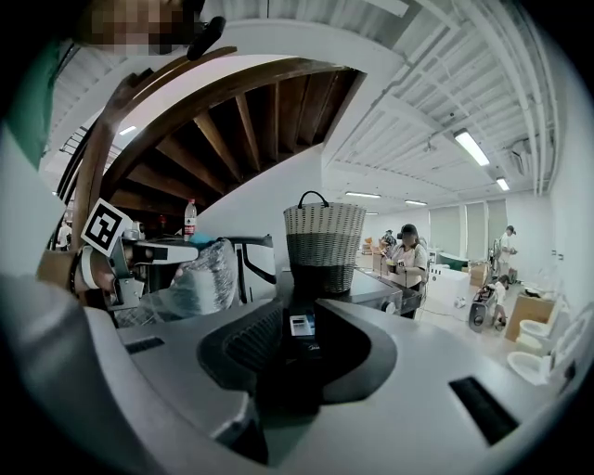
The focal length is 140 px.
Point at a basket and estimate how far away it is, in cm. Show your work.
Position in the image: (322, 231)
Endpoints: (309, 289), (327, 201)
Size in the image = √((327 − 309)² + (289 − 201)²) = 90 px
Real size ≈ 42.8 cm
Distance from the camera = focal length × real size / size in the image = 140 × 42.8 / 90 = 66.6 cm
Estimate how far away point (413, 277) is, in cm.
130.3
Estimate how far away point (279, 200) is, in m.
1.88
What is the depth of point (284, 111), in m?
1.08
